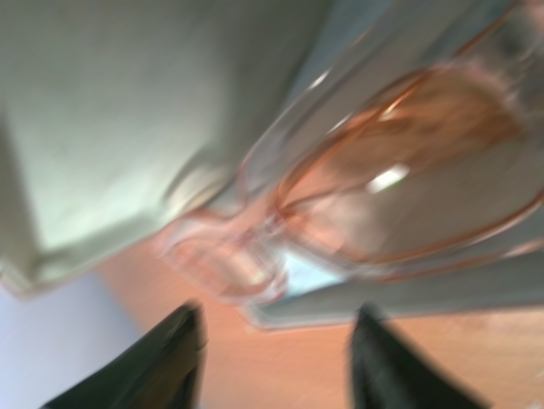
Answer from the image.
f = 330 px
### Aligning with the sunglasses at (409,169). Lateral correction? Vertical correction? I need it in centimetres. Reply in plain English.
Move 3.4 centimeters right and 4.1 centimeters up.

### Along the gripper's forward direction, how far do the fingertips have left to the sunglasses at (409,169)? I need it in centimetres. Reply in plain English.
About 1.0 centimeters along the axis.

